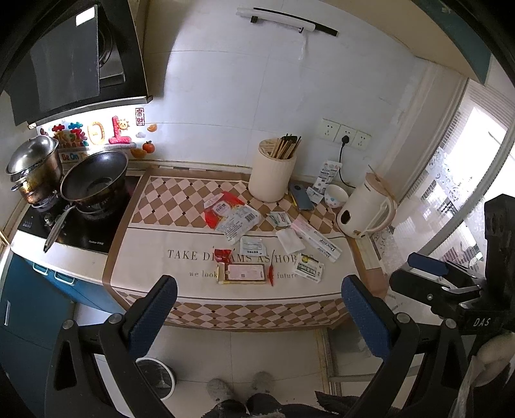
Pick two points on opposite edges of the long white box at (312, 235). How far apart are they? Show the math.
Actual span ~ 20.9 cm
Opposite edges: (293, 220), (338, 257)
Apparent span = sqrt((338 - 293)**2 + (257 - 220)**2) = 58 px
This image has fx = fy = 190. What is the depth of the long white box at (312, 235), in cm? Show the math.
Depth = focal length * actual span / apparent span = 190 * 20.9 / 58 = 68.5 cm
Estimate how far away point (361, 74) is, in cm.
49.9
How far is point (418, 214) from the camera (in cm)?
57.6
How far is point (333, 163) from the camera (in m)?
0.761
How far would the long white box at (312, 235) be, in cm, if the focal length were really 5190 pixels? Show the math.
Depth = focal length * actual span / apparent span = 5190 * 20.9 / 58 = 1870.2 cm
